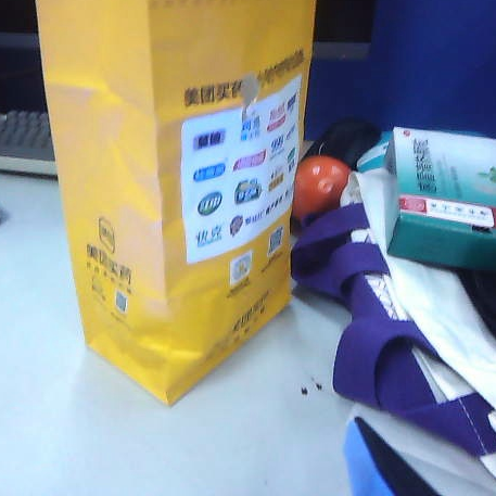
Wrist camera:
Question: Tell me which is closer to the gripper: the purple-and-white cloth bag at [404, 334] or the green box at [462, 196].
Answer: the purple-and-white cloth bag

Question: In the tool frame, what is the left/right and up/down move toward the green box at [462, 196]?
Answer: 0.197 m right, then 0.088 m down

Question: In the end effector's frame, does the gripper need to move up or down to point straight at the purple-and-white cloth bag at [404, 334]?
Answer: down

